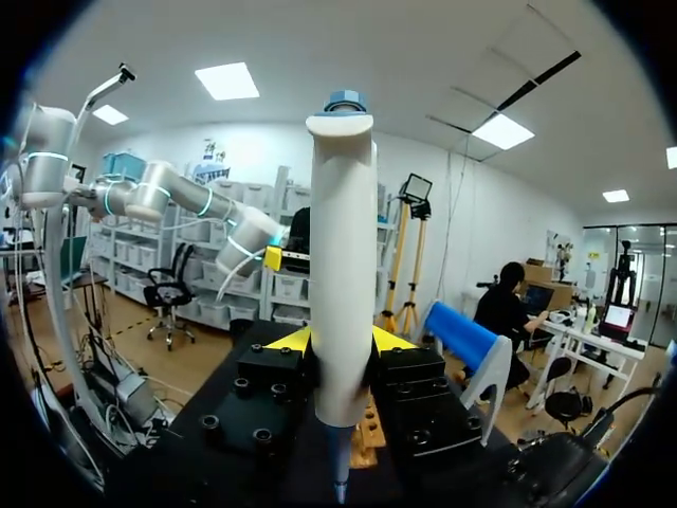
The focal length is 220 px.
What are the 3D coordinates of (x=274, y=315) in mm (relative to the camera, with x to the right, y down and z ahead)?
(-688, 690, 2104)

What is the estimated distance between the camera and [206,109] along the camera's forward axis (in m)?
2.124

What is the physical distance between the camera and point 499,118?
1574 millimetres

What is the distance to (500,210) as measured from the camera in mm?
2755

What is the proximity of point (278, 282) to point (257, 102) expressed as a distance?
6.756 feet

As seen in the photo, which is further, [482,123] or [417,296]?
[417,296]

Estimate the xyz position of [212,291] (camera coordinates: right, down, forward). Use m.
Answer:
(-1.552, 0.525, 2.293)

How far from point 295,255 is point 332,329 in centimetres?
27.5

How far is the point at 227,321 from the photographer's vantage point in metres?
2.026

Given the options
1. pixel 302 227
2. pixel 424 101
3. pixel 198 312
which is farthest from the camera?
pixel 198 312

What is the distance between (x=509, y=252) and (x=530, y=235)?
0.674m

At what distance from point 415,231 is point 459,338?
93.49 inches

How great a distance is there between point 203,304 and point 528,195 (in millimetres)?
4965

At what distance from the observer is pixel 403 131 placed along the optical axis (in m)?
2.504

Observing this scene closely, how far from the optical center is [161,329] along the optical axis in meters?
1.643

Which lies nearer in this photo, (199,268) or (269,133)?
(199,268)

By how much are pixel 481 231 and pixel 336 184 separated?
3.311 m

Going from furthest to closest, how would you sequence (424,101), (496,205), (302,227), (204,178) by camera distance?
(496,205)
(204,178)
(424,101)
(302,227)

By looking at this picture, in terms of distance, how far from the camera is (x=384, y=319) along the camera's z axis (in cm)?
200.9

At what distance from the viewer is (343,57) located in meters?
1.349

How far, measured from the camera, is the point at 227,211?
69.1cm

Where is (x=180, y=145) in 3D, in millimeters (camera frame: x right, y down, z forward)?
(-2422, -1516, 2419)

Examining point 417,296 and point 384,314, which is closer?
point 384,314
